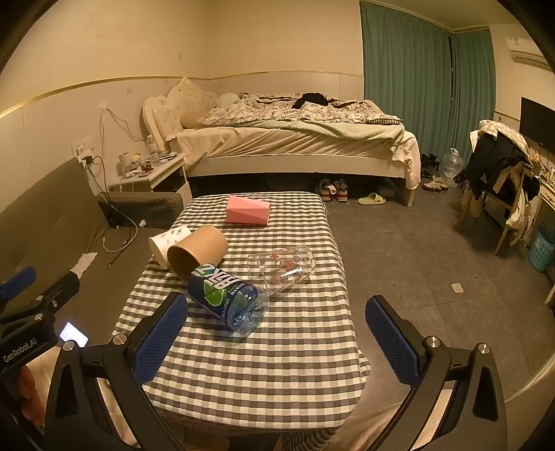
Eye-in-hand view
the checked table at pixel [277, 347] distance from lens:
26.5 cm.
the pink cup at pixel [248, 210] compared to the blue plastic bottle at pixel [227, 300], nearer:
The blue plastic bottle.
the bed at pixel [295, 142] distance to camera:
138.6 cm.
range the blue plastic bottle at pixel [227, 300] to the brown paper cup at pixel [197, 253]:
10.9 cm.
